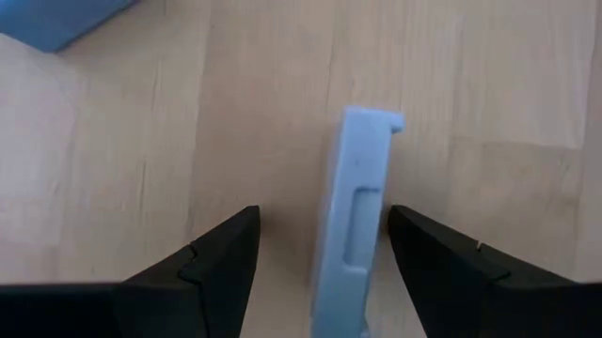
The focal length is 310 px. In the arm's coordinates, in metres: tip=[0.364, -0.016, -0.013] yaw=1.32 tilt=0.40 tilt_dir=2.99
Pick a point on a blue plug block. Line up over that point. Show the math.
Blue plug block: at (44, 23)
Going straight down, the gripper lands at: (329, 219)
Offset right in the picture ≈ -0.093 m
Offset up in the picture ≈ 0.064 m
Picture right, in the arm's axes = (cos(yaw), sin(yaw)) = (cos(1.32), sin(1.32)) = (0.248, 0.969)
Picture up, in the arm's axes = (-sin(yaw), cos(yaw)) = (-0.969, 0.248)
Move = offset right × picture right + offset up × picture up = -0.093 × (0.248, 0.969) + 0.064 × (-0.969, 0.248) = (-0.085, -0.074) m
Goal = tip + move = (0.364, -0.016) + (-0.085, -0.074) = (0.279, -0.090) m
Distance to move = √((-0.085)² + (-0.074)²) = 0.113 m
Lined up before moving (within 0.02 m)? 0.113 ≥ 0.02, so no
